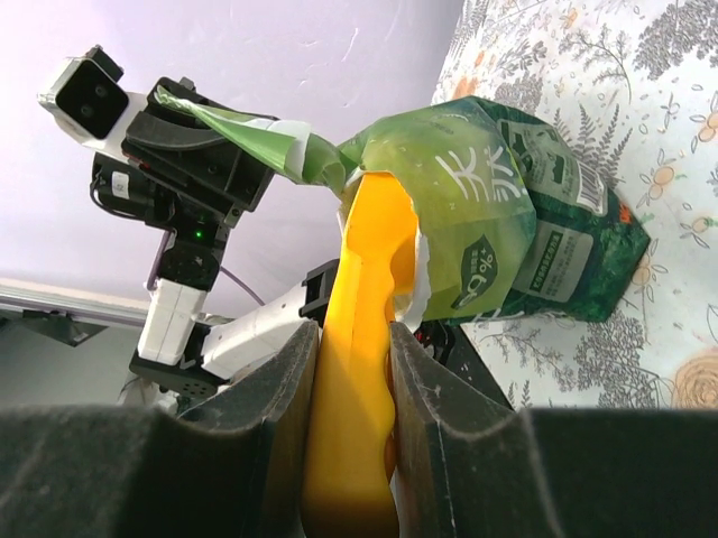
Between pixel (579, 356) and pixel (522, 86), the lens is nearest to pixel (579, 356).
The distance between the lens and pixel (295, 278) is 0.877 m.
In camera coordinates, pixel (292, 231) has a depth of 0.838 m.
